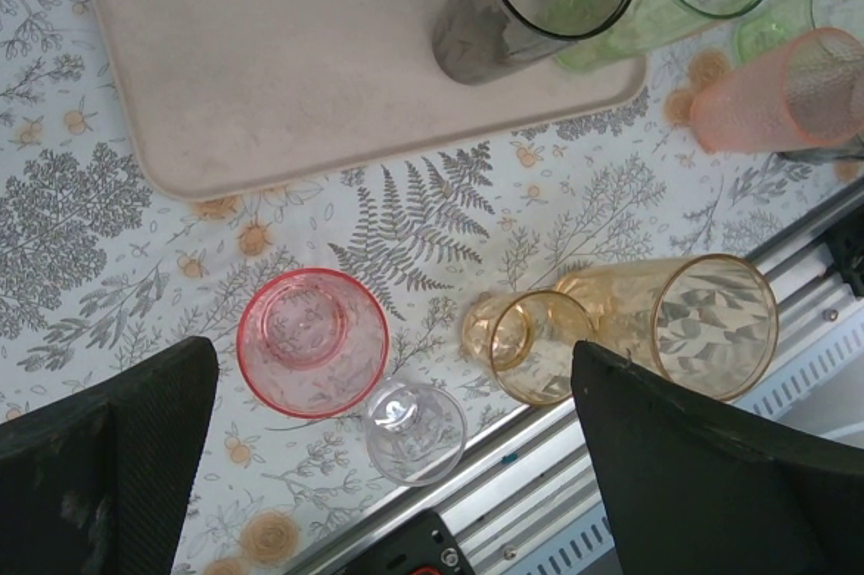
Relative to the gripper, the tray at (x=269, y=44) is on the left.
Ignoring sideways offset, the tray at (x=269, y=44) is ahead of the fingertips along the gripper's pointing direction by 290 millimetres.
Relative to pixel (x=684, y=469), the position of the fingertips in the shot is higher.
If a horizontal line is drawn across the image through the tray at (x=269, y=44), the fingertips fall below it.
